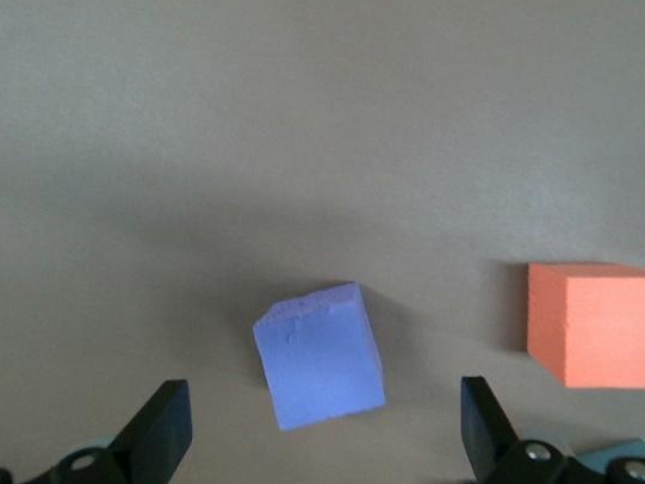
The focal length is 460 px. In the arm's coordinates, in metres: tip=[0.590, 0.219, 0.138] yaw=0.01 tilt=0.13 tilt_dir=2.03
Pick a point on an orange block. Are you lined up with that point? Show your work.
Orange block: at (605, 321)
Spot straight below the gripper: (343, 328)
Error right in the image ~ 0.138 m
Error up in the image ~ 0.002 m
Image right, in the arm's axes = (cos(yaw), sin(yaw)) = (cos(0.01), sin(0.01)) = (1.000, 0.010)
Image up, in the arm's axes = (-sin(yaw), cos(yaw)) = (-0.010, 1.000)
Move = error right * image right + error up * image up = 0.138 * (1.000, 0.010) + 0.002 * (-0.010, 1.000) = (0.138, 0.003) m
New position = tip + move = (0.590, 0.219) + (0.138, 0.003) = (0.728, 0.222) m
Length of the move = sqrt(0.138**2 + 0.003**2) = 0.138 m
Lined up (within 0.02 m)? 0.138 >= 0.02, so no
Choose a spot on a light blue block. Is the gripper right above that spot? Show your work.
Light blue block: at (323, 370)
Spot straight below the gripper: (343, 328)
Error right in the image ~ -0.011 m
Error up in the image ~ -0.022 m
Image right, in the arm's axes = (cos(yaw), sin(yaw)) = (cos(0.01), sin(0.01)) = (1.000, 0.010)
Image up, in the arm's axes = (-sin(yaw), cos(yaw)) = (-0.010, 1.000)
Move = error right * image right + error up * image up = -0.011 * (1.000, 0.010) + (-0.022) * (-0.010, 1.000) = (-0.011, -0.022) m
New position = tip + move = (0.590, 0.219) + (-0.011, -0.022) = (0.579, 0.197) m
Length of the move = sqrt((-0.011)**2 + (-0.022)**2) = 0.025 m
Lined up (within 0.02 m)? 0.025 >= 0.02, so no
